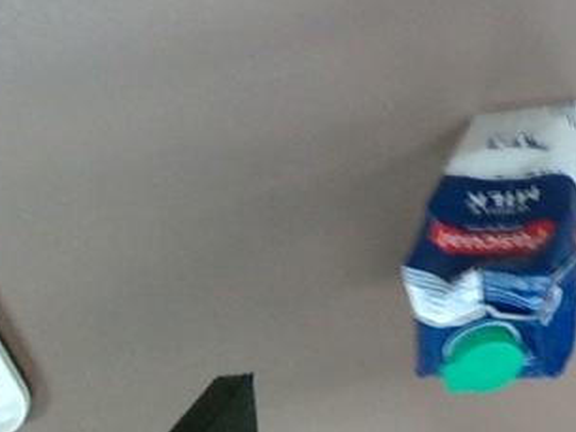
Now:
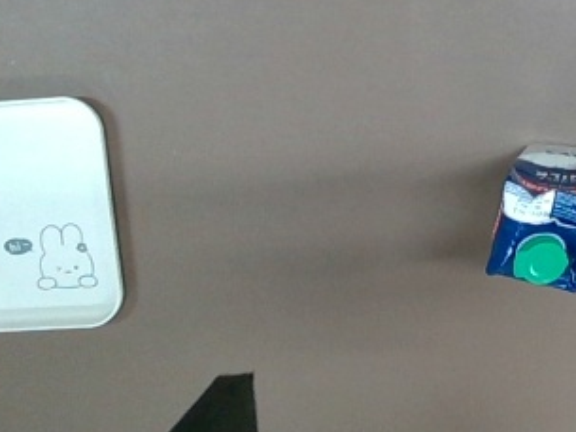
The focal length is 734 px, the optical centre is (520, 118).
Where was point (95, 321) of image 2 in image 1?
[8, 426]
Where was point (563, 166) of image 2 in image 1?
[510, 176]
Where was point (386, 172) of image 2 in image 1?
[300, 187]
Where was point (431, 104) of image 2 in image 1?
[333, 91]
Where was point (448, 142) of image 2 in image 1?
[369, 134]
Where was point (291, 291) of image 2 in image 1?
[229, 345]
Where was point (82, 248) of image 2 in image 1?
out of view
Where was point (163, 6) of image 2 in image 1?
out of view
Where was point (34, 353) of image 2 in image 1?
out of view
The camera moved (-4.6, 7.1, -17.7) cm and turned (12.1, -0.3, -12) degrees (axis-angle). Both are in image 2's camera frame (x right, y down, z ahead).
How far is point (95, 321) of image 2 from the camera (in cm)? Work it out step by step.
In image 1: (8, 426)
Lens distortion: too large to triangulate
Estimated depth ~ 69.0 cm
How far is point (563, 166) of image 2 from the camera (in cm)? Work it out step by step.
In image 1: (510, 176)
Lens distortion: small
Without the rotation = (510, 176) rotated by (-12.1, 0.3, 12) degrees = (485, 333)
Shift in y = 333 - 166 = 167 px
Pixels from centre = 333 - 118 = 215 px
Depth = (focal length * move down - pixels from centre * move ahead) / shift = (734 * 7.1 - 215 * (-17.7)) / 167 = (5211.4 - (-3805.5)) / 167 = 9016.9 / 167 = 54.0 cm
